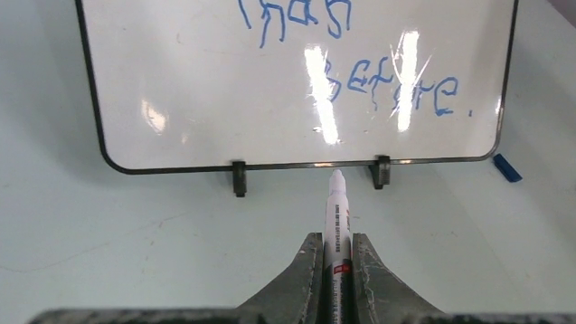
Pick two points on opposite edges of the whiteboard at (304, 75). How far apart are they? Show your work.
Actual span ≈ 42.1 cm
Edge pixels: (90, 75), (505, 75)
Span in the image = 505 − 90 = 415 px
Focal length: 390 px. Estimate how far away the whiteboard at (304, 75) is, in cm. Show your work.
Distance from the camera = focal length × actual span / span in the image = 390 × 42.1 / 415 = 39.6 cm
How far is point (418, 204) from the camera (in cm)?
44.5
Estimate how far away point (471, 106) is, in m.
0.439
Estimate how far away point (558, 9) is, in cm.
74.5
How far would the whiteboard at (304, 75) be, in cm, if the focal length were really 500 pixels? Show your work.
Distance from the camera = focal length × actual span / span in the image = 500 × 42.1 / 415 = 50.7 cm
